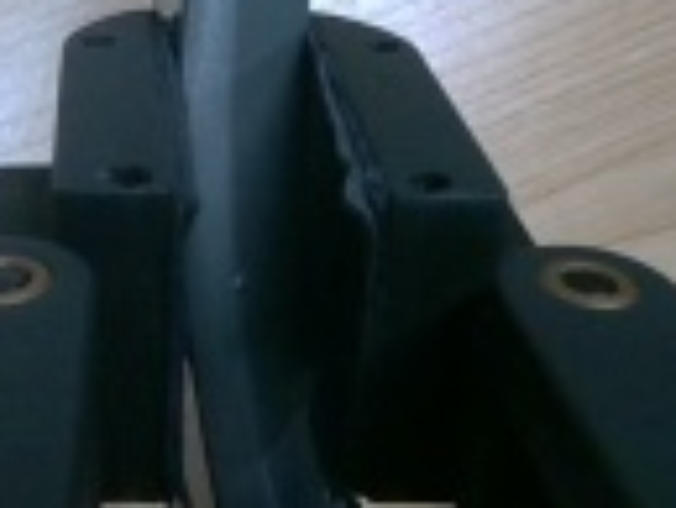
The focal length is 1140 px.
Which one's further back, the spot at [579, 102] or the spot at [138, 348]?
spot at [579, 102]
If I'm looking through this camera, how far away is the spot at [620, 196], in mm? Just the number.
216
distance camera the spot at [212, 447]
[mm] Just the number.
92
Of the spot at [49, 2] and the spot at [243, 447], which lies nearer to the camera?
spot at [243, 447]
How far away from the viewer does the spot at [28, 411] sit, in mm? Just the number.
63
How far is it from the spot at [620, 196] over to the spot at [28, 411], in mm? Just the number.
168
